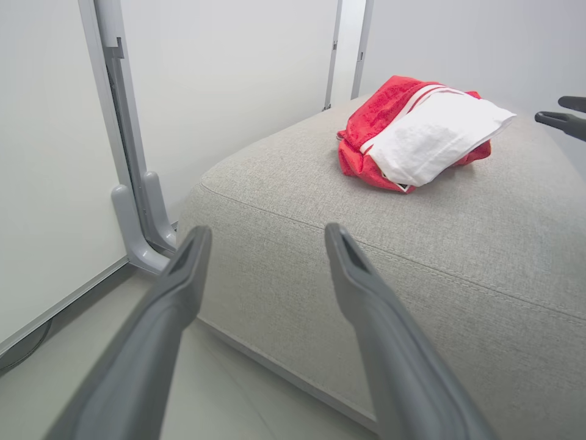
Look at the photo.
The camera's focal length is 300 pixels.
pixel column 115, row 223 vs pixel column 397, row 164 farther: pixel column 115, row 223
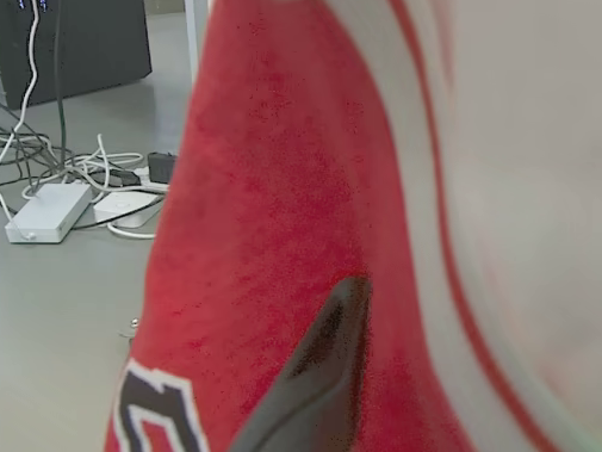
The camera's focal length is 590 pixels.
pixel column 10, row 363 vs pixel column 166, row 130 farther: pixel column 166, row 130
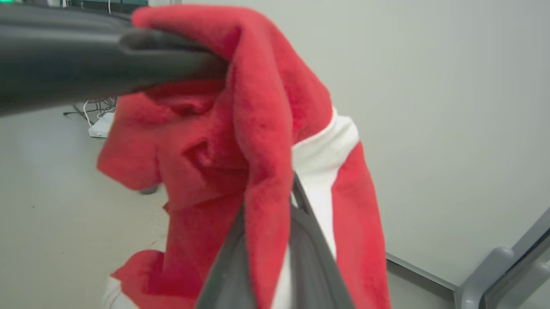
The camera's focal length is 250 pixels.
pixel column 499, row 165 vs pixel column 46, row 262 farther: pixel column 46, row 262
